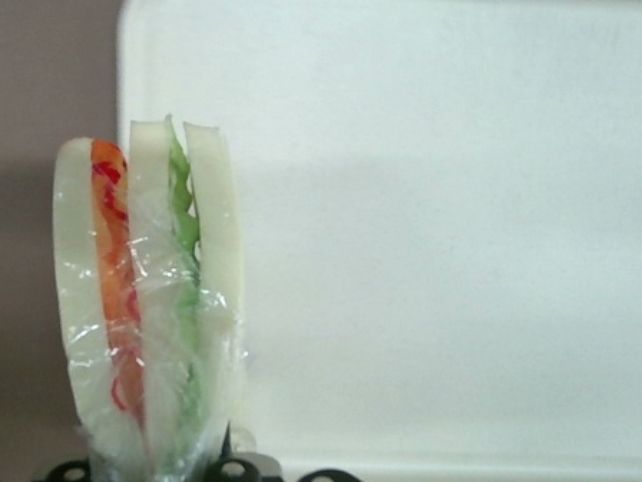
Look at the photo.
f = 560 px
<question>Could you tell me the side and height adjustment to line the gripper up with the wrapped sandwich at (x=149, y=322)? Answer in meters.</question>
<answer>Move 0.010 m to the left and 0.039 m up to align with the wrapped sandwich at (x=149, y=322).</answer>
